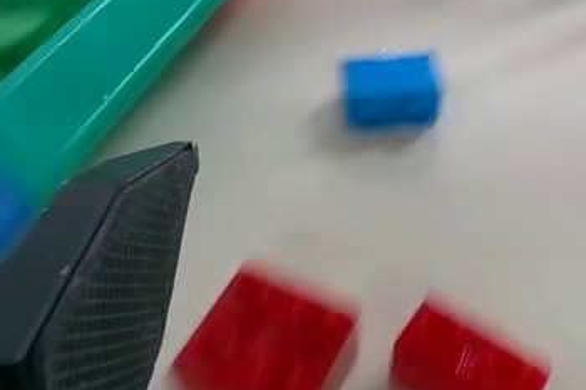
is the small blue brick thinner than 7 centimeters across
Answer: Yes
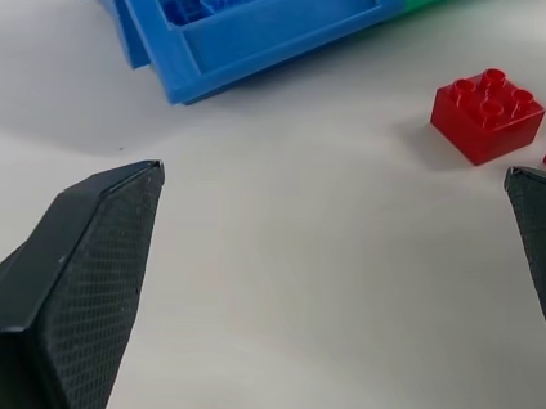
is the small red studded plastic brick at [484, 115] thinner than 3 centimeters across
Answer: No
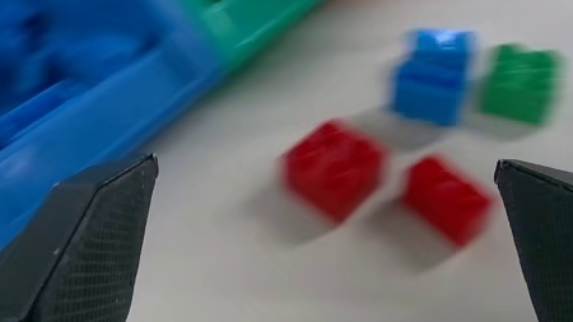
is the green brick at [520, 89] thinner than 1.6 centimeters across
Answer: No
